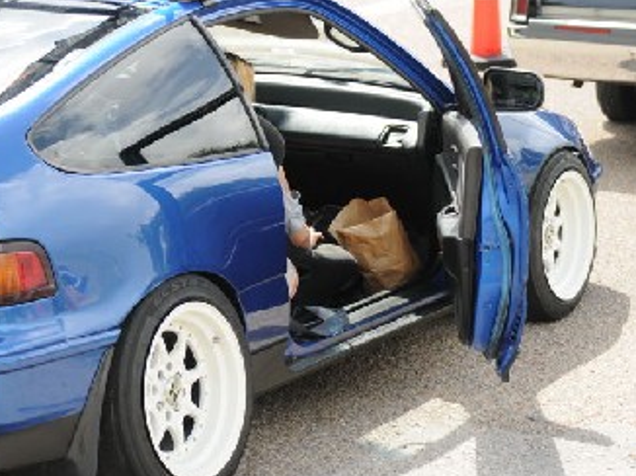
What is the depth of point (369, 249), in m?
6.676
